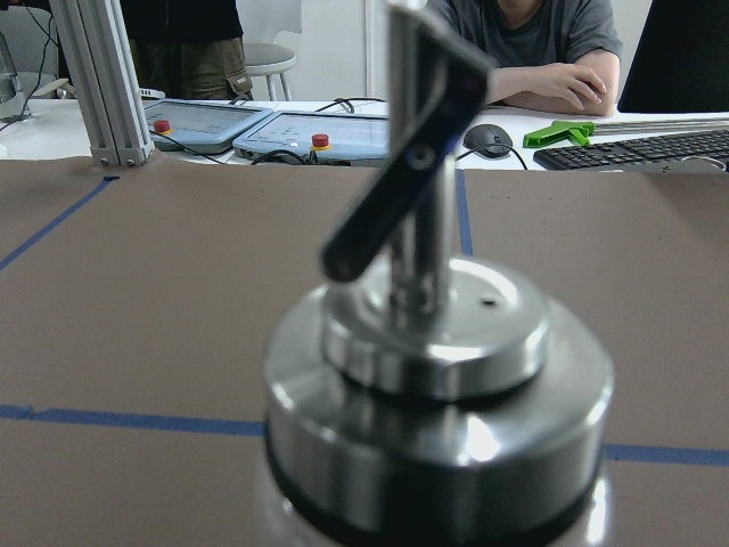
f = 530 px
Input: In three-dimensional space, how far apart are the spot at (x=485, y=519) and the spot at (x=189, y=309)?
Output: 31.9 cm
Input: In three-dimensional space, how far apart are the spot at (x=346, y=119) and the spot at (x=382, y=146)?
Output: 17.8 cm
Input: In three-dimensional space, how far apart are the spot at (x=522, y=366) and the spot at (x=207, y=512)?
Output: 19.5 cm
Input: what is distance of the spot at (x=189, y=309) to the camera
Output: 39.4 cm
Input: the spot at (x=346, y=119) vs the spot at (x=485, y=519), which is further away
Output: the spot at (x=346, y=119)
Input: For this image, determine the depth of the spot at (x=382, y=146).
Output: 90.3 cm
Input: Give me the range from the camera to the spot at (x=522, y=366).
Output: 12.6 cm
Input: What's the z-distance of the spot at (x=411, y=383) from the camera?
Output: 12.3 cm
